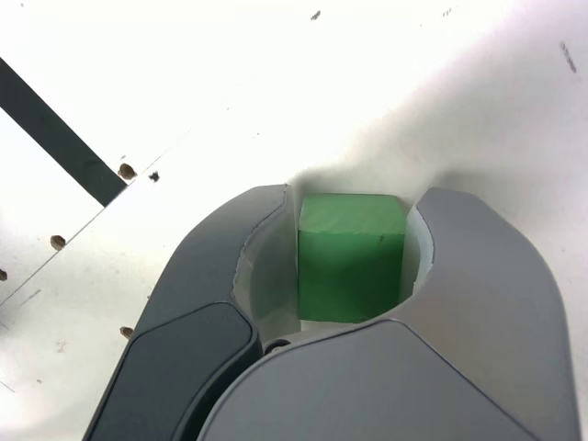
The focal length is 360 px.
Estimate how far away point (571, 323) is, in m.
0.178
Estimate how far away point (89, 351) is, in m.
0.230
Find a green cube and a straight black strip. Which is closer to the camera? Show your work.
Green cube: pixel (350, 259), depth ≈ 12.2 cm
Straight black strip: pixel (60, 139), depth ≈ 17.2 cm
Compare the depths: 12.2 < 17.2
Closer: green cube
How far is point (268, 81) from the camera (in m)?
0.149
